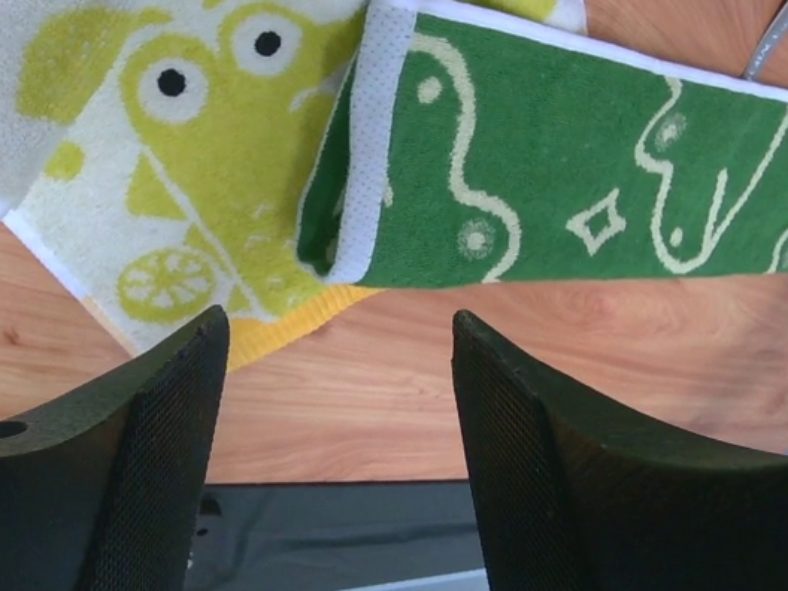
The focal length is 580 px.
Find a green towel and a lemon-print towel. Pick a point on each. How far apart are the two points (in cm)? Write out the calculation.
Green towel: at (500, 145), depth ≈ 25.1 cm
Lemon-print towel: at (148, 44), depth ≈ 18.6 cm
Gap in the image plane ≈ 13.2 cm
Depth gap = 25.1 − 18.6 = 6.5 cm
Straight-line distance = √(gap in the image plane² + depth gap²) = √(13.2² + 6.5²) = 14.7 cm
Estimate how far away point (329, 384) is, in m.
0.31
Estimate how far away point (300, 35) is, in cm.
20.0
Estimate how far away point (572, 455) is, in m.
0.07
